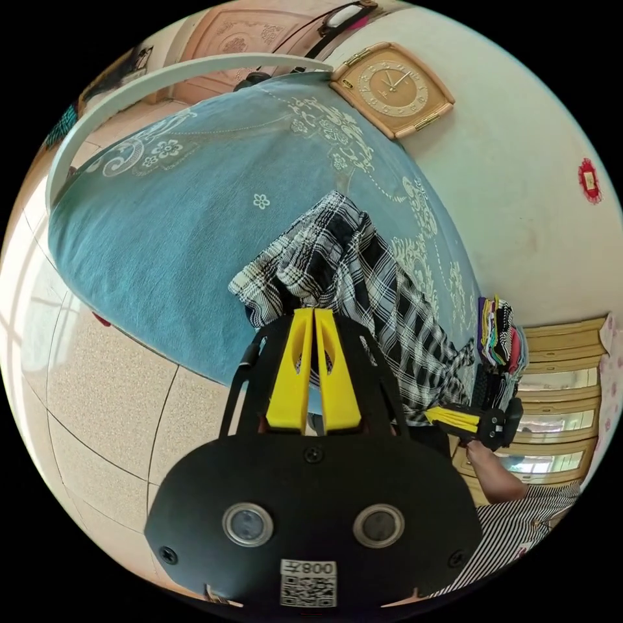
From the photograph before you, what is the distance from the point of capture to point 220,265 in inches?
7.57

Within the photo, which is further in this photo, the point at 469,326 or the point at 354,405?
the point at 469,326

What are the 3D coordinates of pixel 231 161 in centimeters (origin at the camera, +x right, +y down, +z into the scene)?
(-12.5, -23.5, 19.8)

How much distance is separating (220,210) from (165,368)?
732 mm

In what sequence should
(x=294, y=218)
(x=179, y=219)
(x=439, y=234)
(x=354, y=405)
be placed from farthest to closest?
(x=439, y=234), (x=294, y=218), (x=179, y=219), (x=354, y=405)

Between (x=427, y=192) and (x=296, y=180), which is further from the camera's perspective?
(x=427, y=192)

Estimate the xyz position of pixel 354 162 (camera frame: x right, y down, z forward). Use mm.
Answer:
(107, -405, 371)

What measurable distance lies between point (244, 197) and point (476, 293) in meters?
1.599

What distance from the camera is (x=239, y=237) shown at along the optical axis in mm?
208

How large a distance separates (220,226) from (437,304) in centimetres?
65.4

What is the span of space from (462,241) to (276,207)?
4.343 ft

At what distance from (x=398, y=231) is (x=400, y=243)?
4.0cm

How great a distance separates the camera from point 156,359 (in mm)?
574

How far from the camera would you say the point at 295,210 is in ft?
0.857

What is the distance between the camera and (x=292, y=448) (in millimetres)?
49

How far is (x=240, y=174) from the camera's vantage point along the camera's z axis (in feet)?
0.679

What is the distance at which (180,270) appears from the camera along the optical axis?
16.5 cm

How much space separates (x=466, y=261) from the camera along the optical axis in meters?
0.954

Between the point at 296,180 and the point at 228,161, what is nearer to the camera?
the point at 228,161

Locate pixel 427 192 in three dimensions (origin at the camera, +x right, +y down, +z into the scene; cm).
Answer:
(56.6, -61.2, 66.8)

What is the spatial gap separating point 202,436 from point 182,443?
0.109 meters

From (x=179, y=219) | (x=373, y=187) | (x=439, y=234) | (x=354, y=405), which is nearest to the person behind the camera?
(x=354, y=405)

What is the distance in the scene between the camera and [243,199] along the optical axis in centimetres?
21.0
